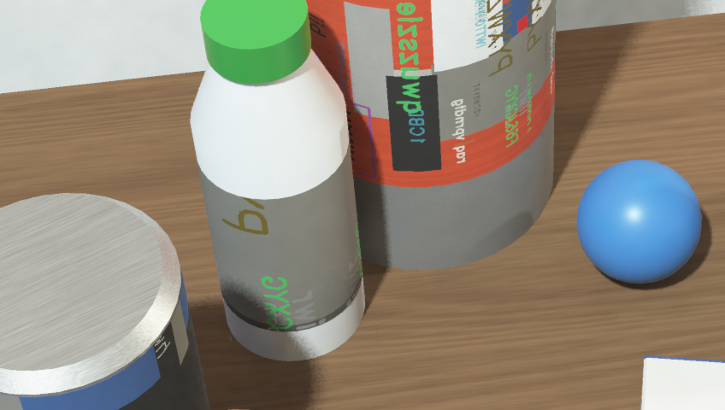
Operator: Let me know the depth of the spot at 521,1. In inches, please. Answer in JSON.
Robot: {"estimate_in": 22.0}
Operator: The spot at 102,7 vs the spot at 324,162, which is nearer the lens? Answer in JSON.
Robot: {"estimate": "spot at 324,162"}
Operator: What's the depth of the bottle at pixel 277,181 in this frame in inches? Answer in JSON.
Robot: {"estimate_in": 21.4}
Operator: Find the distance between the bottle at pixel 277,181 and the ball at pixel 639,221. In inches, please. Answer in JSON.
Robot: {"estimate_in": 4.7}
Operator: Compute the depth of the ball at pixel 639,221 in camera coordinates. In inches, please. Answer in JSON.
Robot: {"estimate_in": 23.2}
